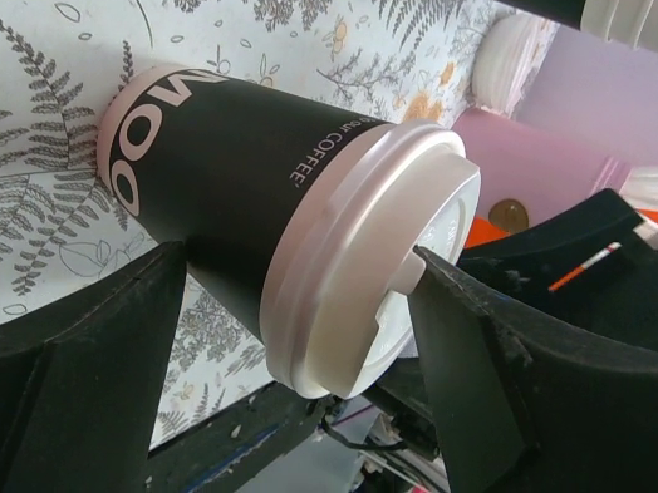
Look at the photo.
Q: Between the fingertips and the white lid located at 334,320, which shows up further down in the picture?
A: the white lid located at 334,320
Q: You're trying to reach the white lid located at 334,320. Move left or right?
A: right
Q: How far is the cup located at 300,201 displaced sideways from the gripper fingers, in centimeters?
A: right by 0.2cm
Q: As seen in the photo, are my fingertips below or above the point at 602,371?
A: above
